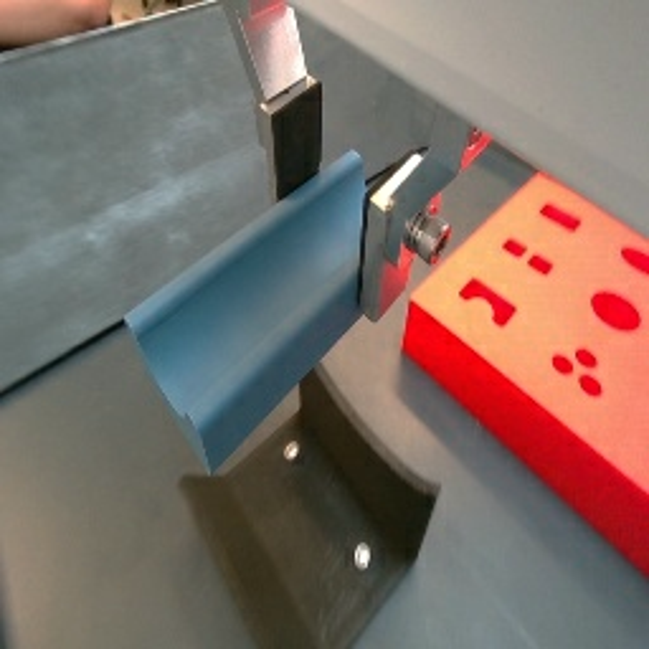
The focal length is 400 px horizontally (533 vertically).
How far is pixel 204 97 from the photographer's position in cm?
42.9

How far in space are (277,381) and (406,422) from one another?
211 mm

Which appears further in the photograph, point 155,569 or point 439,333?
point 439,333

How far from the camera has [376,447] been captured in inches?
9.56

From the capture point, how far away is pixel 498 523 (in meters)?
0.28

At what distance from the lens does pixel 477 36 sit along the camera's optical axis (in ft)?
0.21

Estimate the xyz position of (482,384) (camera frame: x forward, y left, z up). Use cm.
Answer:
(30.1, -12.7, -3.4)

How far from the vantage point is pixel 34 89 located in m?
0.36

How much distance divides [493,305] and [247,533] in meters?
0.24

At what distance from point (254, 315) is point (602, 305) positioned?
330 millimetres

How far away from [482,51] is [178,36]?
1.472 feet

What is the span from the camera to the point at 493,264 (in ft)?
1.14

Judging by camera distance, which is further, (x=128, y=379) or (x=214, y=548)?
(x=128, y=379)

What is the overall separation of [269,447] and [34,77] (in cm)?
33.6

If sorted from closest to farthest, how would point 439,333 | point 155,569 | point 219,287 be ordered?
point 219,287
point 155,569
point 439,333

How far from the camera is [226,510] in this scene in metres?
0.26

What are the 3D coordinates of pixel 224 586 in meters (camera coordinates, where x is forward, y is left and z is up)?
(0.254, 0.060, -0.127)

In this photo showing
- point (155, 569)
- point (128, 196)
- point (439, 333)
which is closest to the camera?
point (155, 569)

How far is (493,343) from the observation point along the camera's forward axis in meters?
0.30

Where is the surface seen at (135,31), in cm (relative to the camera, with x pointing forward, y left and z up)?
(40.6, 18.8, 22.8)

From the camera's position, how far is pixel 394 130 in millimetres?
541

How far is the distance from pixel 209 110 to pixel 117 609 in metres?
0.36
